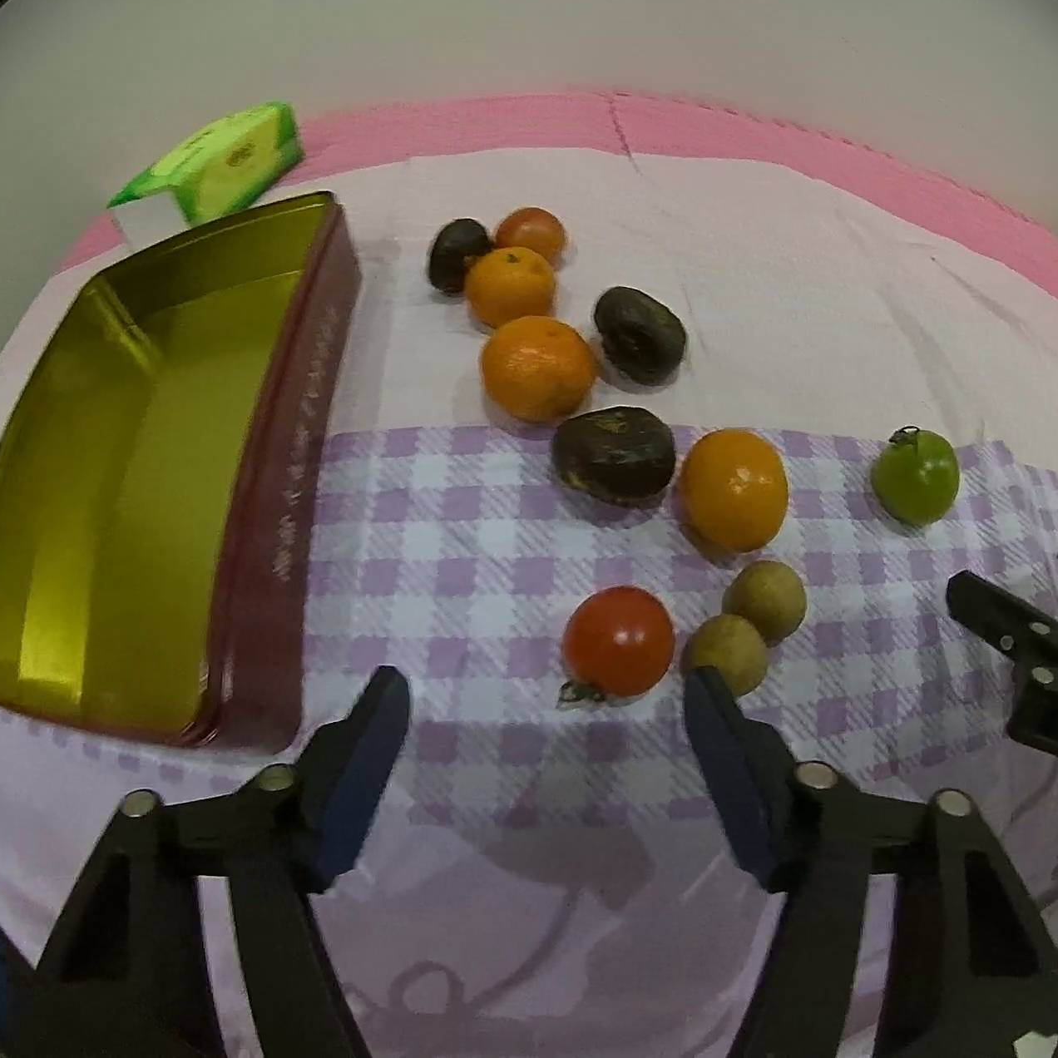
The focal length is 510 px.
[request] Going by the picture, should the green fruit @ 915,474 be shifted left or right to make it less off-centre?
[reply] Left.
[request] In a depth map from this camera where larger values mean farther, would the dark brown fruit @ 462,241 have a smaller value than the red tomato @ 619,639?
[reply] No.
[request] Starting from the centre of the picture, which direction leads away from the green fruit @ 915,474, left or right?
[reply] Left.
